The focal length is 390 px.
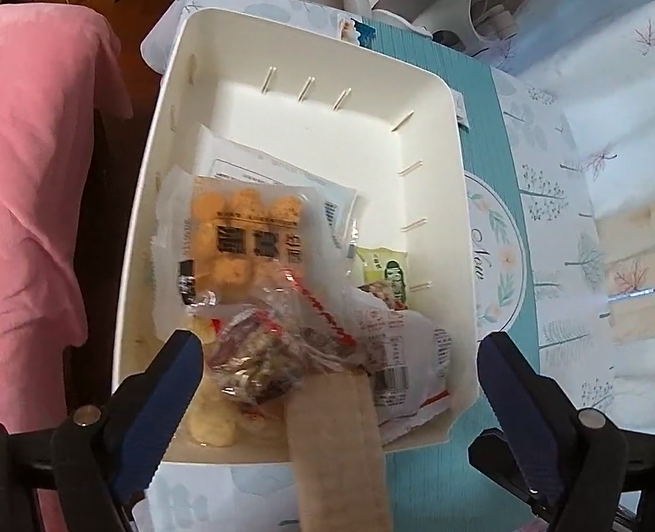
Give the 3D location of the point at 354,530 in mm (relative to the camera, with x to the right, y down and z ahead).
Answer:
(13, 140, 172)

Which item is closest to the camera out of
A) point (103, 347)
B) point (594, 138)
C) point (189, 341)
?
point (189, 341)

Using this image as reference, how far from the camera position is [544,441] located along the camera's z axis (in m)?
0.069

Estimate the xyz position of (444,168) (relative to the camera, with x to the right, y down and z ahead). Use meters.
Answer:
(0.104, -0.086, 0.330)

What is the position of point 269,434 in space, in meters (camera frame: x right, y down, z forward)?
(-0.036, 0.105, 0.225)

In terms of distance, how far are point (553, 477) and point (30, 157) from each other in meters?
0.545

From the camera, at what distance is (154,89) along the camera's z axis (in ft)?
3.128

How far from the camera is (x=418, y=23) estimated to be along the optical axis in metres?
0.552

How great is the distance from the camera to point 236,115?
33.0cm

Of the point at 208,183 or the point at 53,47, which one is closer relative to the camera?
the point at 208,183

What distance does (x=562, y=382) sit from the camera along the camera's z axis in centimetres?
43.9

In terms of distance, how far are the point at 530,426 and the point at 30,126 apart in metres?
0.554

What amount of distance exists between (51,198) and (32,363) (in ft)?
0.697

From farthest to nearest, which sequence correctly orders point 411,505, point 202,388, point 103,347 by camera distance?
point 103,347 → point 411,505 → point 202,388

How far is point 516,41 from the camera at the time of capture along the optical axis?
27.82 inches

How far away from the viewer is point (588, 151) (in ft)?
1.848

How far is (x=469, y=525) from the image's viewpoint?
0.341m

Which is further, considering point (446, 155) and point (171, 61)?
point (446, 155)

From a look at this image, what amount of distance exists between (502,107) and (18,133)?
2.195ft

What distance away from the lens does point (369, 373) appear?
0.805ft

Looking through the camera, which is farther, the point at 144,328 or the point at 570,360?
the point at 570,360

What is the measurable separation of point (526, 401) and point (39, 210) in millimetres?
516

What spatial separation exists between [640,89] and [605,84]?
2.73 inches
